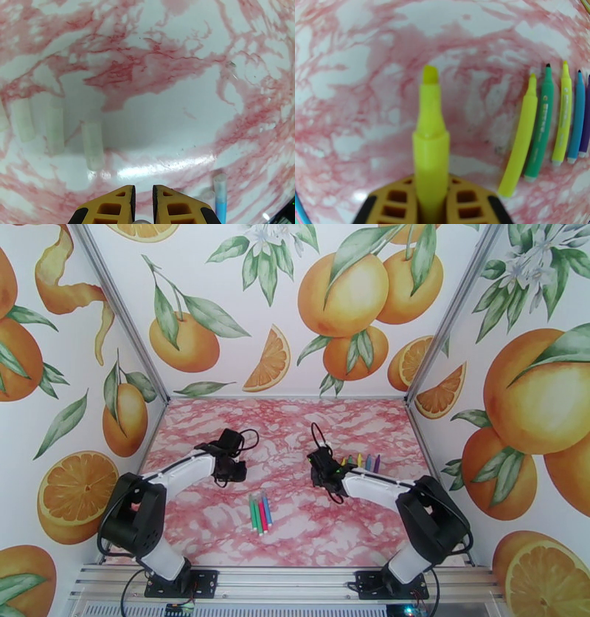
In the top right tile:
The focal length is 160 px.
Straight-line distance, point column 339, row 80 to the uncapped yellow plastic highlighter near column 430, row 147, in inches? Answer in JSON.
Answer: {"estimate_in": 5.1}
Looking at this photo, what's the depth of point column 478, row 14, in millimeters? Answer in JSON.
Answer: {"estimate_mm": 141}
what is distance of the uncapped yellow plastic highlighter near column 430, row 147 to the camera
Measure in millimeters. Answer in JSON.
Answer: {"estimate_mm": 57}
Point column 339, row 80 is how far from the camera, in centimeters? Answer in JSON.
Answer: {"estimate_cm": 13.4}
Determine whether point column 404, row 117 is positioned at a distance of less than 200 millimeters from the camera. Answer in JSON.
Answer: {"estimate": true}
